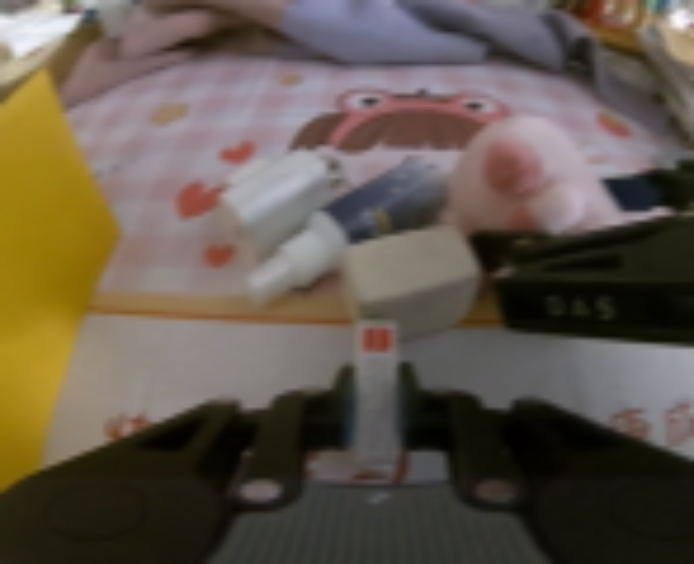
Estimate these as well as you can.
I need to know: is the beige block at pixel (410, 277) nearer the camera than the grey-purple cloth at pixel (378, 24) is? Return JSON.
{"value": true}
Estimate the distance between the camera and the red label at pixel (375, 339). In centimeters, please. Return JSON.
{"value_cm": 12.6}
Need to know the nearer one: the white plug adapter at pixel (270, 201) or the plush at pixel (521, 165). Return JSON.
{"value": "plush"}
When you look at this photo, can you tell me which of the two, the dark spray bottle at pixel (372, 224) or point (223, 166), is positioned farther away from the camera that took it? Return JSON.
{"value": "point (223, 166)"}
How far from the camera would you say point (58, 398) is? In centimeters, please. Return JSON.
{"value_cm": 16.1}
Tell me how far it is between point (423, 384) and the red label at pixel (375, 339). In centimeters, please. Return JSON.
{"value_cm": 5.6}
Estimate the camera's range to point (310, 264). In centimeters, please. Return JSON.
{"value_cm": 17.9}
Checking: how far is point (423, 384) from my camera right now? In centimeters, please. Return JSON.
{"value_cm": 16.9}
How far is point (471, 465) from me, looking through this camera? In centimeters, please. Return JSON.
{"value_cm": 6.5}
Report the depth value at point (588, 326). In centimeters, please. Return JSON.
{"value_cm": 9.3}
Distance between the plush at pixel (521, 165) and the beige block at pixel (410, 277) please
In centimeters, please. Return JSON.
{"value_cm": 6.3}
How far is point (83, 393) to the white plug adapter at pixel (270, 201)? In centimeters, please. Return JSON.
{"value_cm": 13.5}
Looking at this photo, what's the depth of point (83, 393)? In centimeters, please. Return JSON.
{"value_cm": 16.4}
